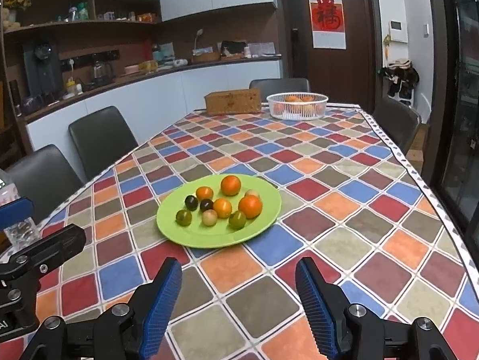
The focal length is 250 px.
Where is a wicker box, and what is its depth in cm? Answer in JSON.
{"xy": [247, 100], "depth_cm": 105.6}
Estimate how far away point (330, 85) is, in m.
2.218
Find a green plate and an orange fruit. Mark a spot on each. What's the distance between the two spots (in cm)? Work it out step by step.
Green plate: pixel (195, 236), depth ≈ 37.7 cm
Orange fruit: pixel (249, 205), depth ≈ 39.9 cm
Offset across the image ≈ 9.6 cm
Depth offset = 39.9 - 37.7 = 2.2 cm
Straight-line distance = √(offset across the image² + depth offset²) = √(9.6² + 2.2²) = 9.8 cm
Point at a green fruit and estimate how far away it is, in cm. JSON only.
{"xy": [184, 218], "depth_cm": 40.3}
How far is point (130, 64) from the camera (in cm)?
189.9
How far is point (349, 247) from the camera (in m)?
0.335
